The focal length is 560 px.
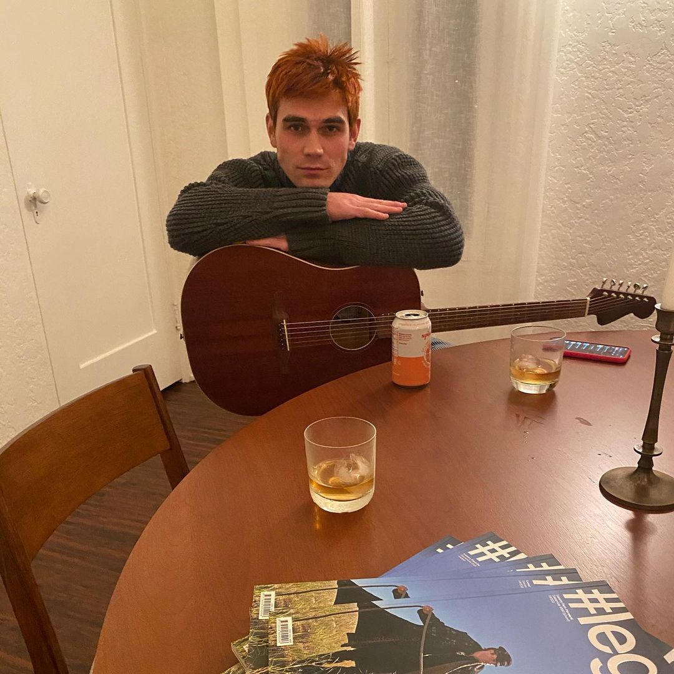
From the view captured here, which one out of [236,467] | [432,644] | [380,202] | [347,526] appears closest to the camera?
[432,644]

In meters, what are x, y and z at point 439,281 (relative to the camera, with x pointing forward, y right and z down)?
(2.31, 0.42, -0.23)

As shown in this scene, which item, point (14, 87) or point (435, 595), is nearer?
point (435, 595)

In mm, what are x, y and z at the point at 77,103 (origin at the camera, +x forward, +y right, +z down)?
(2219, -1037, -930)

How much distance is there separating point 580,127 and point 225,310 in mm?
1477

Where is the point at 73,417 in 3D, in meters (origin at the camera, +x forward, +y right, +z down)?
(0.80, -0.38, 0.12)

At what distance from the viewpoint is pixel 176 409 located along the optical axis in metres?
2.60

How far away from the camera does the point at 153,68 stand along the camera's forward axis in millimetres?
2537

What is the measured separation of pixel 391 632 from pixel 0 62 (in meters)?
2.21

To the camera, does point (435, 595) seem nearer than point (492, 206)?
Yes

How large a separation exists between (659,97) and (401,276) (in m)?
1.22

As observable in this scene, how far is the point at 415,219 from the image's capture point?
4.47 ft

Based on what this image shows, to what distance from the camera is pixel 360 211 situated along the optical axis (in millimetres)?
1343

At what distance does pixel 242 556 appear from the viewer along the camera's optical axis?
58cm

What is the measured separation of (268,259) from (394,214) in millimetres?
340

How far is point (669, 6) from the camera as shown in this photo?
1.74 metres

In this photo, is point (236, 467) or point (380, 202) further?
point (380, 202)

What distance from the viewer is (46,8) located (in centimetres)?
205

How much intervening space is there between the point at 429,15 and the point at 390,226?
114 cm

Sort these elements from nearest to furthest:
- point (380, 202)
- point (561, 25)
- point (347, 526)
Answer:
point (347, 526) < point (380, 202) < point (561, 25)

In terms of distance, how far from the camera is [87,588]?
1536 millimetres

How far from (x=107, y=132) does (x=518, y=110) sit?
1678 mm

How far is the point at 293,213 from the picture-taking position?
134 centimetres
